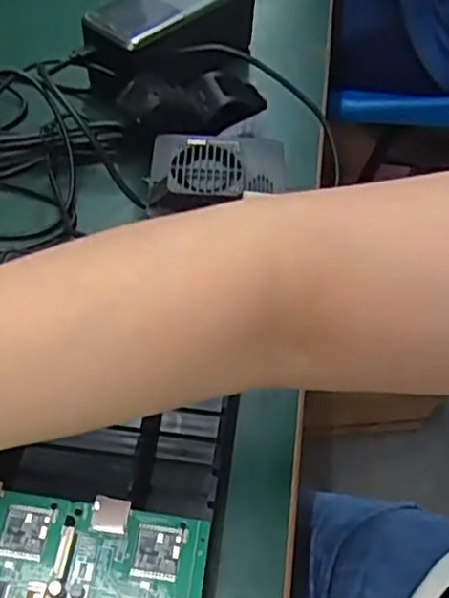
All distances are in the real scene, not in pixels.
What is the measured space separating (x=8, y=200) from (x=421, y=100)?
2.488 ft

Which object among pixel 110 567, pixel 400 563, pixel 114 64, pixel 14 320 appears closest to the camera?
pixel 14 320

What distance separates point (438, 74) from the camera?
105.4cm

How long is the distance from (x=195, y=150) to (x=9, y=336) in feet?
0.638

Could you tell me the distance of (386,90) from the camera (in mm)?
1060

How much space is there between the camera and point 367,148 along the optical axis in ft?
3.566

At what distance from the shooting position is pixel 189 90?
17.80 inches

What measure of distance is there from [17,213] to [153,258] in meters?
0.231

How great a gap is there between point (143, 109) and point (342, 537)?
0.309 meters

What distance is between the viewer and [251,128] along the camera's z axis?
482 millimetres

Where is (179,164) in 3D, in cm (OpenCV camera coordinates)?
(-2.5, -7.1, 36.4)

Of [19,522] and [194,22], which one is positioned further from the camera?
[194,22]

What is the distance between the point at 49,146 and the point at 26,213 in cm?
4.6

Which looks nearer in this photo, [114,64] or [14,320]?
[14,320]

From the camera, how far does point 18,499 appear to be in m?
0.256

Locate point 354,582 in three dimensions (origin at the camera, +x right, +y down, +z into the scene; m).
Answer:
(0.085, 0.184, 0.400)

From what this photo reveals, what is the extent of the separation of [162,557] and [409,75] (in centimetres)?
97.9

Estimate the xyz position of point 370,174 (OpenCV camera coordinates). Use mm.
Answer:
(248, -206, 1151)

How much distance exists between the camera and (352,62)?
1.047m

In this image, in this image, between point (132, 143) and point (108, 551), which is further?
point (132, 143)

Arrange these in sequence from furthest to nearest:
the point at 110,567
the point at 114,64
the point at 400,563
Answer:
1. the point at 114,64
2. the point at 400,563
3. the point at 110,567

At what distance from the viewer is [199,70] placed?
0.448m

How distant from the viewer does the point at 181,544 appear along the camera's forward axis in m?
0.250
